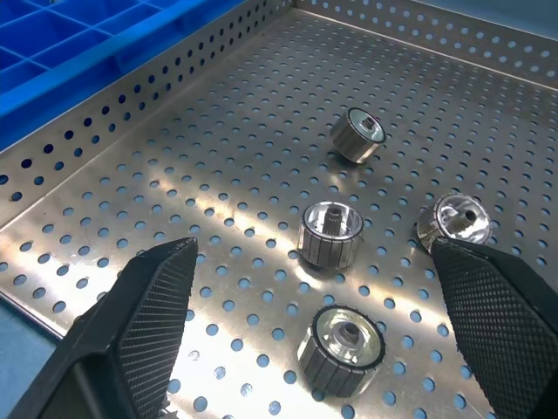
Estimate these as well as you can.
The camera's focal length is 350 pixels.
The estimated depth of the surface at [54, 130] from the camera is 216 mm.
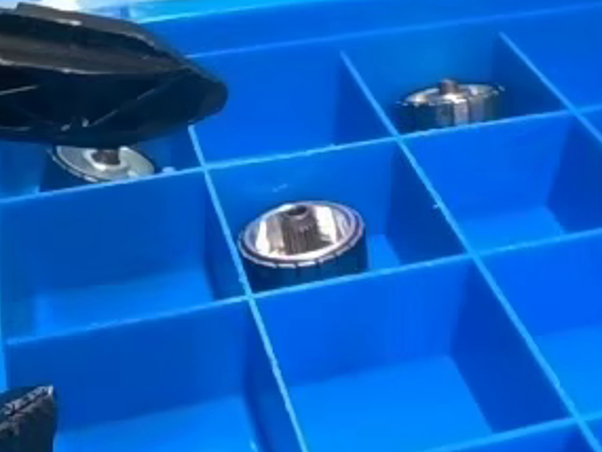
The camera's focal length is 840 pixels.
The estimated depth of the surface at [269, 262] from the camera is 221 mm.
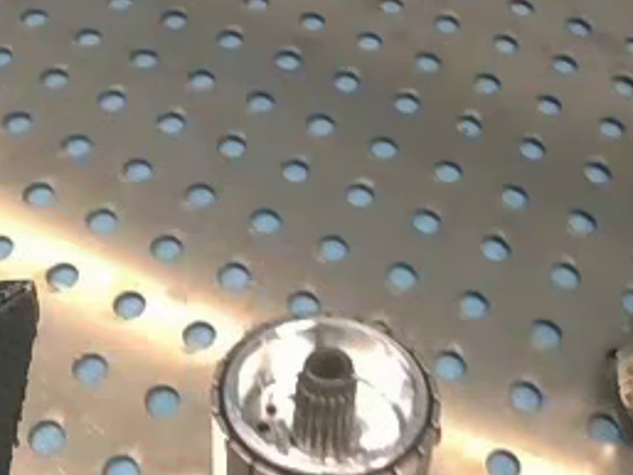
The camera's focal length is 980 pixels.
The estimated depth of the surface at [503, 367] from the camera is 210 mm.
